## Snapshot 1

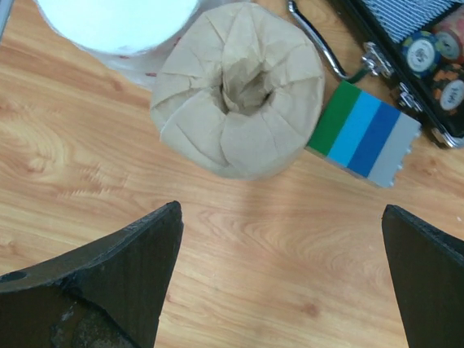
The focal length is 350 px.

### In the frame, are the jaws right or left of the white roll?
Right

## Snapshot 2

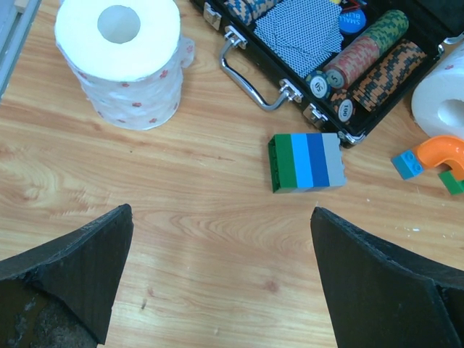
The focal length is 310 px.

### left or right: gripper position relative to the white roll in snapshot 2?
Right

